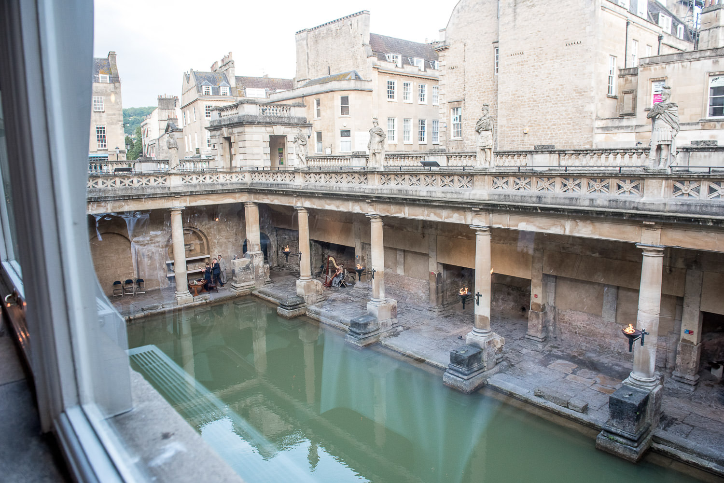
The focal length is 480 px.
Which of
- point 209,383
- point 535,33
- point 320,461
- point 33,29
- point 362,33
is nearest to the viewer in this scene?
point 33,29

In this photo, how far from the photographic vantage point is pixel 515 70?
19.8 meters

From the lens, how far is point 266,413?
943cm

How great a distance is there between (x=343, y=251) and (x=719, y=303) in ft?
45.2

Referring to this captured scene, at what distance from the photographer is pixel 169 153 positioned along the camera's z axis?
1427 centimetres

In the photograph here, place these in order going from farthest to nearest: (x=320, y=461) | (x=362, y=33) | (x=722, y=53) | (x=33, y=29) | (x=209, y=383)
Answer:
(x=362, y=33), (x=722, y=53), (x=209, y=383), (x=320, y=461), (x=33, y=29)

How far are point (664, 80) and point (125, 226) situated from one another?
1989 cm

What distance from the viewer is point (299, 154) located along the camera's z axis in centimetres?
1764

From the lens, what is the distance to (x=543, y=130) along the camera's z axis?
19031 millimetres

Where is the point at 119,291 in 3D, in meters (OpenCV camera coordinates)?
(-6.89, 1.41, 13.70)

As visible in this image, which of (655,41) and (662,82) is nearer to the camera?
(662,82)

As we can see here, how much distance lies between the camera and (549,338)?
13.7m

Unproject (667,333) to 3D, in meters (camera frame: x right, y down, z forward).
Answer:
(7.22, 2.18, 11.41)

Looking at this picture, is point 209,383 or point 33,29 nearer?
point 33,29

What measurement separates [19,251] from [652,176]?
986cm

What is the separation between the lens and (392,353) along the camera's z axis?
44.4 ft

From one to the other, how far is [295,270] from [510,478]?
625 inches

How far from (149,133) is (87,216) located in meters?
2.61

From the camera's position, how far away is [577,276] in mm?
12844

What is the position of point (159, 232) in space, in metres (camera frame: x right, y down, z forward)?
(-8.04, -0.35, 19.14)

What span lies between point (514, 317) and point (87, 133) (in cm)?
1521

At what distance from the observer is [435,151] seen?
65.3 feet

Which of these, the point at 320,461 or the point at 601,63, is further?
the point at 601,63
